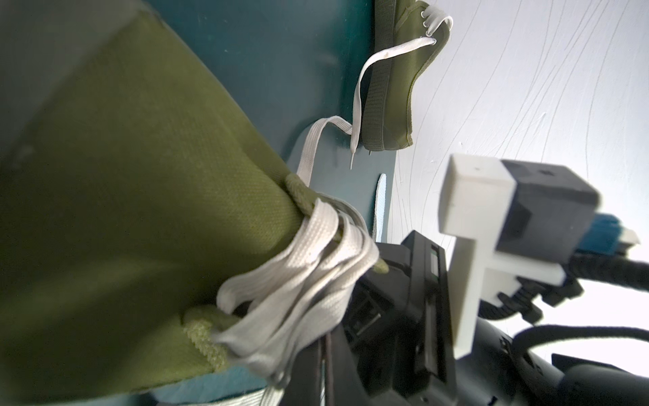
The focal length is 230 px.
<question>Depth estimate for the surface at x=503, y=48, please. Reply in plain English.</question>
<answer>The depth of the surface at x=503, y=48 is 20.7 in.</answer>
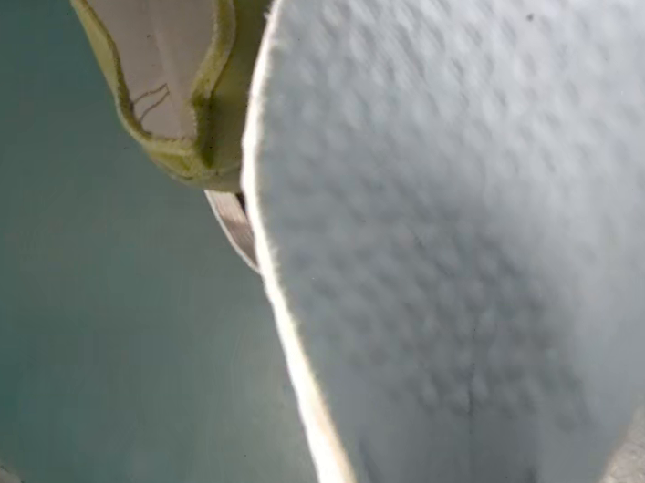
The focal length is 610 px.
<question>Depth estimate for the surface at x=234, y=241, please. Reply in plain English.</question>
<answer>The depth of the surface at x=234, y=241 is 11.8 in.</answer>
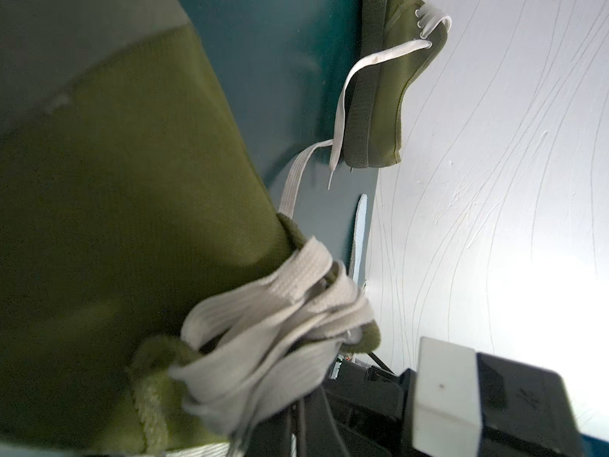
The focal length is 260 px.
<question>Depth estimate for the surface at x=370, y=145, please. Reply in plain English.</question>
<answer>The depth of the surface at x=370, y=145 is 11.8 in.</answer>
